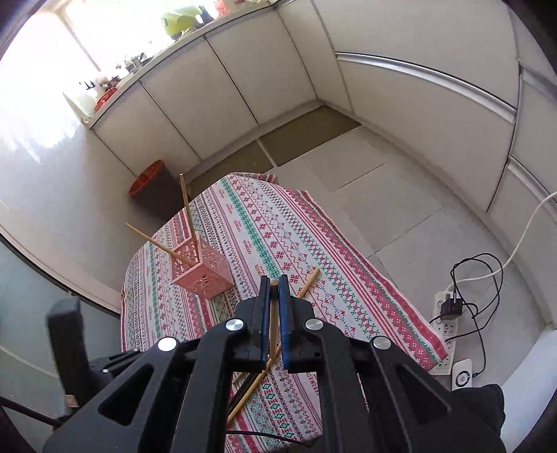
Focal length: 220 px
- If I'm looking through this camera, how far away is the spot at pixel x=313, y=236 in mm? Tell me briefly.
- 382 mm.
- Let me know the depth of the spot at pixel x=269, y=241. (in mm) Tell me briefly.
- Close to 417 mm.
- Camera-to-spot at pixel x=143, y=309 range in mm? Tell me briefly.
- That's 456 mm.
